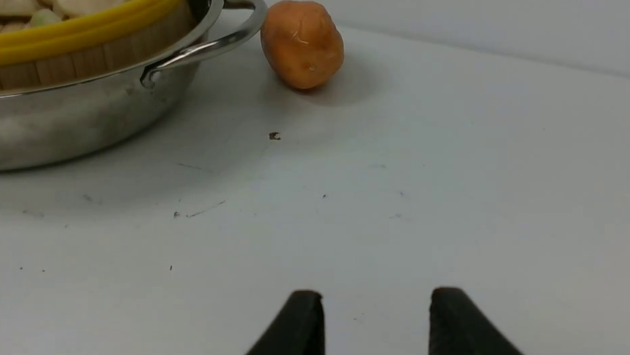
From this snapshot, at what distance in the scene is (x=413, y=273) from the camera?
0.334 metres

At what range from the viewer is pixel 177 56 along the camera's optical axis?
372 mm

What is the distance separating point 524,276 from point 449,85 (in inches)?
8.46

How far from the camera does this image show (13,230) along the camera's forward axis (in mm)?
354

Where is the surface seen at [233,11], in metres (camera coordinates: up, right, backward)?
(0.139, -0.068, -0.517)

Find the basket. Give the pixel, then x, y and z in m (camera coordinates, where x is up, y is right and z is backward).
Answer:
(50, 39), at (0.076, -0.144, -0.348)

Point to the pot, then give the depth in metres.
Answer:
[50,124], 0.356 metres

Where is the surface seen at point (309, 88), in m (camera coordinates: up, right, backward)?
(0.069, -0.004, -0.476)

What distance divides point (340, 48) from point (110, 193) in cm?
20.0

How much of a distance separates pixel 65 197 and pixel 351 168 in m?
0.176

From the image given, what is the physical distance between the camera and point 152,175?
0.397 m

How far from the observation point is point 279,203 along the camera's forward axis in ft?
1.240

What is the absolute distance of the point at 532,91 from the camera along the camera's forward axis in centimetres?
49.9

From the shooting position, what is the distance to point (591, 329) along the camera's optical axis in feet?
1.002

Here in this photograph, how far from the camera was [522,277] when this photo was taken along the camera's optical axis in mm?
333

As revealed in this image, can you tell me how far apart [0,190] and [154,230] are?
0.332 feet

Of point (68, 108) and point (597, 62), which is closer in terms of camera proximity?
point (68, 108)

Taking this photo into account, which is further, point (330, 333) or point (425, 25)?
point (425, 25)

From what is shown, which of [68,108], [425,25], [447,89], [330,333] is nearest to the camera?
[330,333]
